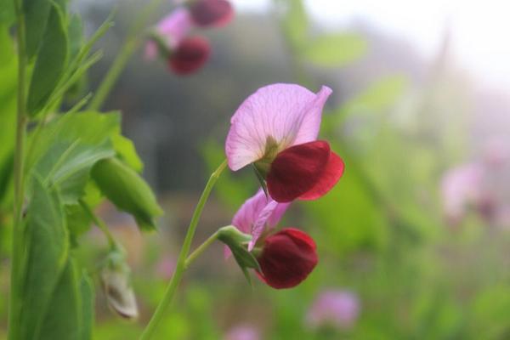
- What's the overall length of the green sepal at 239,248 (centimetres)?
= 1.5
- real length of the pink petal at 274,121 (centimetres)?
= 2.8
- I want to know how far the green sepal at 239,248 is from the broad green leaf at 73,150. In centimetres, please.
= 5.1
